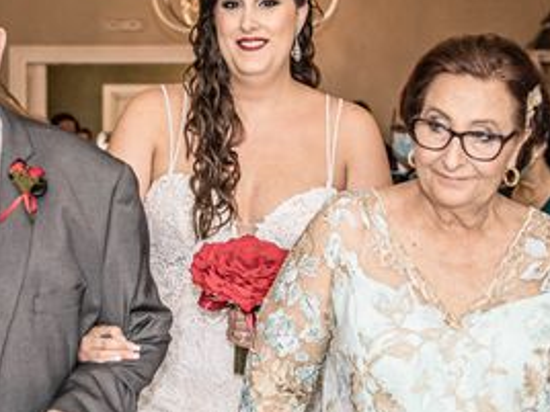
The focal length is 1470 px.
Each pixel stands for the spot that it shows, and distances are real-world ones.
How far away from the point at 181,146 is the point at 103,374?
103 cm

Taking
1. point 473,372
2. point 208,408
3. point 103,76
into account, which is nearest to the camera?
point 473,372

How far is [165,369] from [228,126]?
59 centimetres

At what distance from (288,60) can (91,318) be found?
3.68ft

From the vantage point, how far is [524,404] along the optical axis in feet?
8.10

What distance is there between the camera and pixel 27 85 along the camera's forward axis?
11.8 m

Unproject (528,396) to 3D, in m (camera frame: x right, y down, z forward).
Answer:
(0.42, 0.32, 2.47)

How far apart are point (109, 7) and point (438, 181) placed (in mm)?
9387

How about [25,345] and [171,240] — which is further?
[171,240]

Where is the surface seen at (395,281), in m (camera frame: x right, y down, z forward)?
(0.20, 0.13, 2.48)

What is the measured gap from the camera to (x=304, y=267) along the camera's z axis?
2.56m

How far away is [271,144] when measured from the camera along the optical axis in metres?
3.47

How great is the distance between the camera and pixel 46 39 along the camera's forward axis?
11.7 metres

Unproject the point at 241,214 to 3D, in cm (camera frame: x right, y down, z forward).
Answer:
(-8, 2, 341)

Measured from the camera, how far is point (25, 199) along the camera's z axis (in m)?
2.51

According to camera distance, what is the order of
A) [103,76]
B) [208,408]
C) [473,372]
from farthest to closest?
[103,76] > [208,408] > [473,372]

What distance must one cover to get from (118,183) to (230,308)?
1.78ft

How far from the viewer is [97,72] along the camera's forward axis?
11.9 metres

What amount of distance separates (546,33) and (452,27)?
1.02 metres

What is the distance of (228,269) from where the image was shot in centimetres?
300

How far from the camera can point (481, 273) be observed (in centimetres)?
251

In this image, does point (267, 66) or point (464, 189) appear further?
point (267, 66)

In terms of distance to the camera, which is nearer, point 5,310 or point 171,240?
point 5,310
